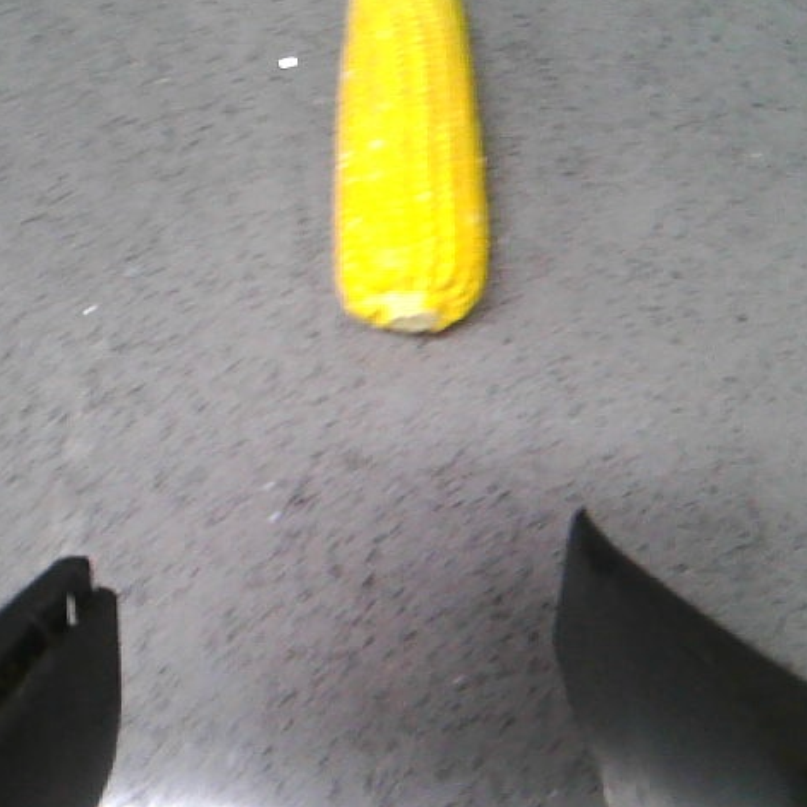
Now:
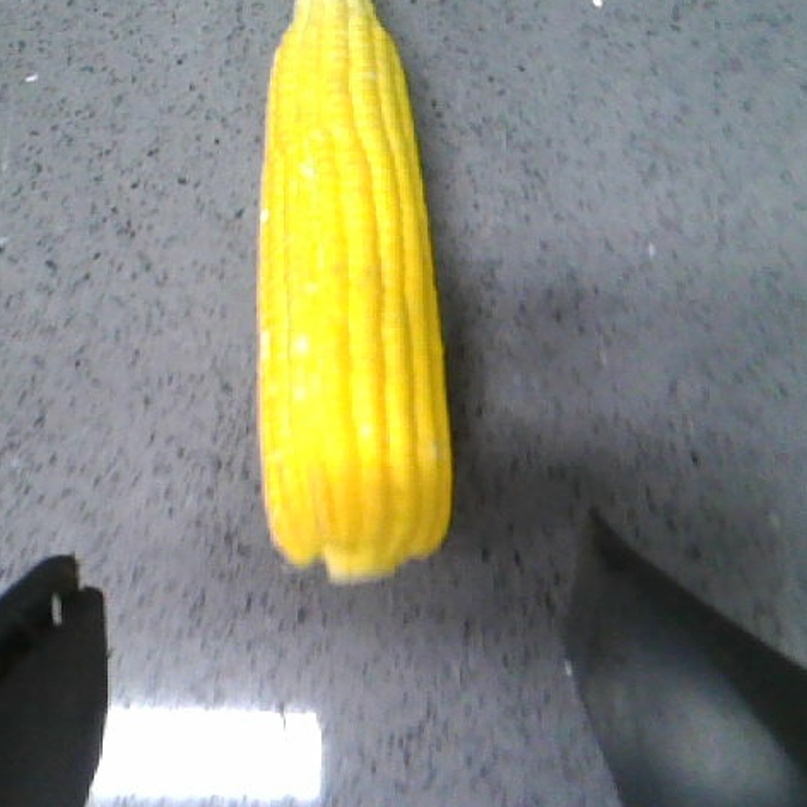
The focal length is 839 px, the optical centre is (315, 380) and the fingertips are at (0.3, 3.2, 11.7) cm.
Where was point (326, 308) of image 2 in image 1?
[395, 118]
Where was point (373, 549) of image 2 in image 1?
[424, 289]
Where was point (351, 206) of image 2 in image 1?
[415, 52]
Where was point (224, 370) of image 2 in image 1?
[304, 207]
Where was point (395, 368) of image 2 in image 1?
[447, 159]
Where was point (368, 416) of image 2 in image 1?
[424, 188]
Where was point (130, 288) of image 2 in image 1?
[232, 149]
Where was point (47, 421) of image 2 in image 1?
[161, 241]
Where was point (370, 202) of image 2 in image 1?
[429, 52]
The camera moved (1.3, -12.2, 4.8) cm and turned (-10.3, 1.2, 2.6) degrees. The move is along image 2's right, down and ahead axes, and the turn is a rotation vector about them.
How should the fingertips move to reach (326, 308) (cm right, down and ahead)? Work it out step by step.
Same point in image 1: (395, 118)
Lens distortion: small
Corrected for the turn = (395, 118) rotated by (10.3, -1.2, -2.6) degrees = (366, -62)
Shift in y = -62 - 308 = -370 px
Pixels from centre = -62 - 380 = -442 px
Depth = (focal length * move down - pixels from centre * move ahead) / shift = (839 * (-12.2) - (-442) * 4.8) / (-370) = (-10235.8 - (-2121.6)) / (-370) = -8114.2 / (-370) = 21.9 cm
Right of the camera = (x - centre x) * depth / focal length = (326 - 315) * 21.9 / 839 = 0.3 cm
Down from the camera = (y - centre y) * depth / focal length = (308 - 380) * 21.9 / 839 = -1.9 cm
From the fingertips = (right, down, depth) - fingertips = (0.3, -1.9, 21.9) - (0.3, 3.2, 11.7) = (0.0, -5.1, 10.2) cm
Between the fingers? no
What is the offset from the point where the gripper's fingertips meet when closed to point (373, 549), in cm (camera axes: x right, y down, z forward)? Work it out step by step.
Same point in image 1: (424, 289)
Lens distortion: small
Corrected for the turn = (424, 289) rotated by (10.3, -1.2, -2.6) degrees = (402, 127)
Shift in y = 127 - 549 = -422 px
Pixels from centre = 127 - 380 = -253 px
Depth = (focal length * move down - pixels from centre * move ahead) / shift = (839 * (-12.2) - (-253) * 4.8) / (-422) = (-10235.8 - (-1214.4)) / (-422) = -9021.4 / (-422) = 21.4 cm
Right of the camera = (x - centre x) * depth / focal length = (373 - 315) * 21.4 / 839 = 1.5 cm
Down from the camera = (y - centre y) * depth / focal length = (549 - 380) * 21.4 / 839 = 4.3 cm
From the fingertips = (right, down, depth) - fingertips = (1.5, 4.3, 21.4) - (0.3, 3.2, 11.7) = (1.2, 1.1, 9.7) cm
Between the fingers? no
